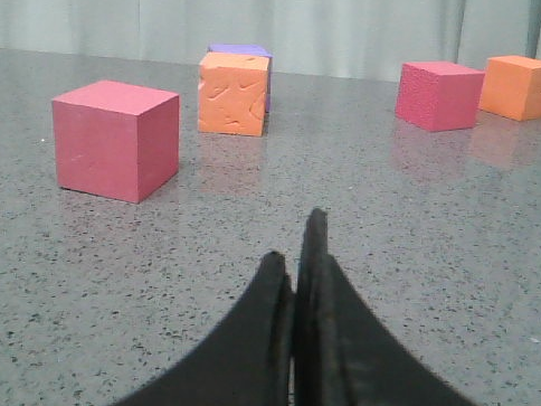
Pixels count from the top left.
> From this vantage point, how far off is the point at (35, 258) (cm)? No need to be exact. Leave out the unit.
30
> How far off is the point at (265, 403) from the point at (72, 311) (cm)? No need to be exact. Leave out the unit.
22
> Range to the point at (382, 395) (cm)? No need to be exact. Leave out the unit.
7
